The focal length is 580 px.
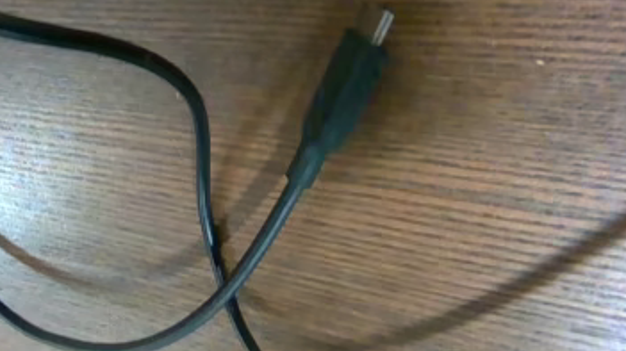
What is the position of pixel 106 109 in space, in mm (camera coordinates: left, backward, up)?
(55, -147, 18)

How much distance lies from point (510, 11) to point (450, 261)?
0.06 meters

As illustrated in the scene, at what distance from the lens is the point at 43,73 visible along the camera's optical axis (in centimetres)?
14.8

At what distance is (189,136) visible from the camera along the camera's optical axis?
0.14 metres

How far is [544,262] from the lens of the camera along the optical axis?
0.13 meters

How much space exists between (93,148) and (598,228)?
0.12 meters

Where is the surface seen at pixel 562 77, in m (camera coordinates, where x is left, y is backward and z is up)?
(-0.045, -0.117, 0.018)

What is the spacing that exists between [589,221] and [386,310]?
0.159 ft

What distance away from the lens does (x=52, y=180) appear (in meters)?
0.16

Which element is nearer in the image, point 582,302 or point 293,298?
point 582,302

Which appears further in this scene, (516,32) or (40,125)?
(40,125)

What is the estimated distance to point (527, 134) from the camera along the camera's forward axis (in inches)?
4.83

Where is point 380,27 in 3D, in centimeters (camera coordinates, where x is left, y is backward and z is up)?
(-1.3, -12.1, 3.0)

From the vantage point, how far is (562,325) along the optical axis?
0.447ft

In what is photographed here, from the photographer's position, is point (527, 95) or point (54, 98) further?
point (54, 98)

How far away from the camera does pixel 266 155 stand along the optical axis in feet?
0.46

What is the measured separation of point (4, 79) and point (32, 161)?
0.03 meters

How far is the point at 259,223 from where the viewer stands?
0.483ft

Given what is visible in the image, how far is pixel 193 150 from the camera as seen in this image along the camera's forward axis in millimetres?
145

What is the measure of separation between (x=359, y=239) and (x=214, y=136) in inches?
1.68
